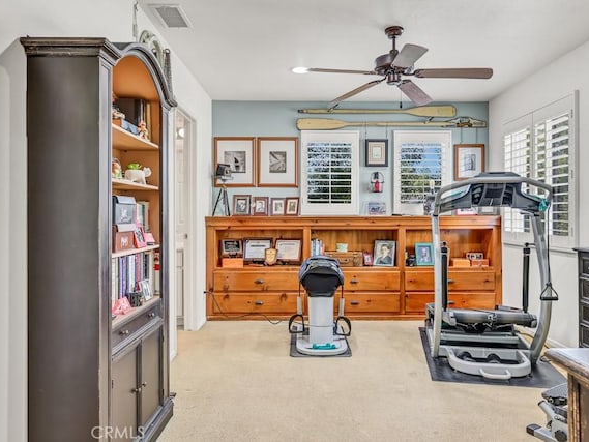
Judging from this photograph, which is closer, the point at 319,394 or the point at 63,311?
the point at 63,311

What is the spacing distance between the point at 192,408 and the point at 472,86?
452cm

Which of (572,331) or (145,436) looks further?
(572,331)

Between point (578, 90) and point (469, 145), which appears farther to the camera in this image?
point (469, 145)

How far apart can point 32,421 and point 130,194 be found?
1377 millimetres

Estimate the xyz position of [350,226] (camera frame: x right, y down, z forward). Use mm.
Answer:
(709, 65, 5394)

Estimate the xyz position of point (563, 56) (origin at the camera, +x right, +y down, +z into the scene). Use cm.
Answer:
(255, -156, 400)

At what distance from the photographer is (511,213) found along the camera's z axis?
202 inches

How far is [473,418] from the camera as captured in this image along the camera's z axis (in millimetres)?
2743

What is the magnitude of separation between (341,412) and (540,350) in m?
1.95

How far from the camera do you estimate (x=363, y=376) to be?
3.51 m

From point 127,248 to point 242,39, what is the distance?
222 centimetres

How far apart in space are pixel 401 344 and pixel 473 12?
3073mm

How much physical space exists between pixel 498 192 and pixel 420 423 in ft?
6.55

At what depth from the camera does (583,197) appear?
12.4 feet

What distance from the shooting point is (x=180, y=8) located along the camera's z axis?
3.05m

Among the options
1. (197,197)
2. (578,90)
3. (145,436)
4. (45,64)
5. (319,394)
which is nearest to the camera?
(45,64)

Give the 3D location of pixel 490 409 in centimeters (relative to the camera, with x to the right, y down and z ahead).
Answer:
(132, 127, 287)

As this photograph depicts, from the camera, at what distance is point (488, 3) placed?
117 inches

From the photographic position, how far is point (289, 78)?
4.70 m

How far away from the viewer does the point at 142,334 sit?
2.32m

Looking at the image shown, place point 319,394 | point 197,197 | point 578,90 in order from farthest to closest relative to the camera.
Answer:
point 197,197, point 578,90, point 319,394

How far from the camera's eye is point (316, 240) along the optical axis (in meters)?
5.57
